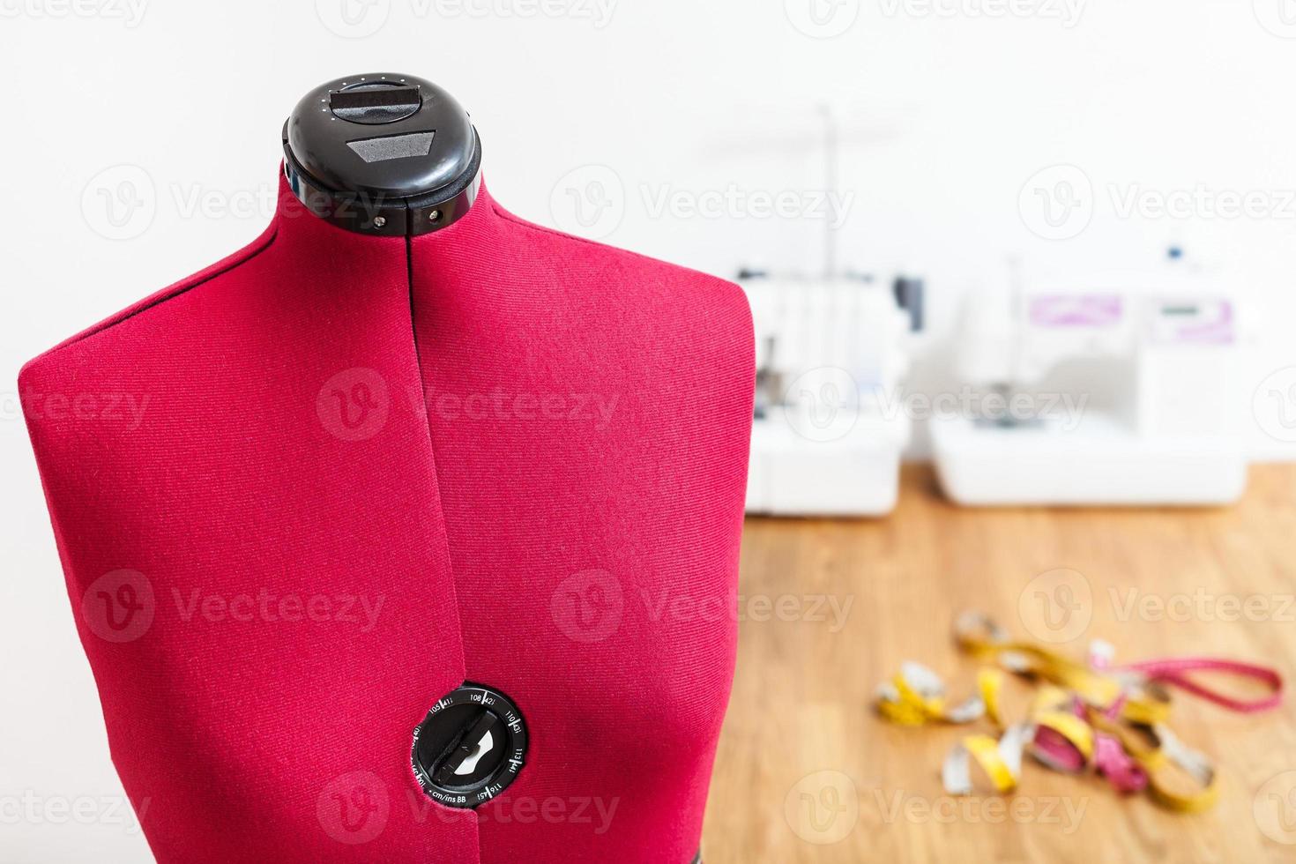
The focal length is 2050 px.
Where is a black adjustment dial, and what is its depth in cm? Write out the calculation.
Position in the image: (469, 747)
Opposite edges: (435, 800), (503, 695)
Span in pixels = sqrt((503 - 435)**2 + (800 - 695)**2) = 125 px
Actual span ~ 6.3 cm
Distance = focal length * actual span / span in pixels = 2050 * 6.3 / 125 = 103.3 cm
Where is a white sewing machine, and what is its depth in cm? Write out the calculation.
Position in the image: (1097, 395)
Opposite edges: (934, 419), (1237, 377)
Span in pixels = sqrt((1237 - 934)**2 + (419 - 377)**2) = 306 px
Actual span ~ 37.9 cm
Distance = focal length * actual span / span in pixels = 2050 * 37.9 / 306 = 253.9 cm
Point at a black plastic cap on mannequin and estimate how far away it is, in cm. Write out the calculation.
Position in the image: (383, 156)
Opposite edges: (283, 135), (480, 171)
Span in pixels = sqrt((480 - 283)**2 + (171 - 135)**2) = 200 px
Actual span ~ 9.3 cm
Distance = focal length * actual span / span in pixels = 2050 * 9.3 / 200 = 95.3 cm
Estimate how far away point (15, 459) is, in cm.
137.6
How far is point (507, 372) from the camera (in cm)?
100.1
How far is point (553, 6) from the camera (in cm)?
230.2
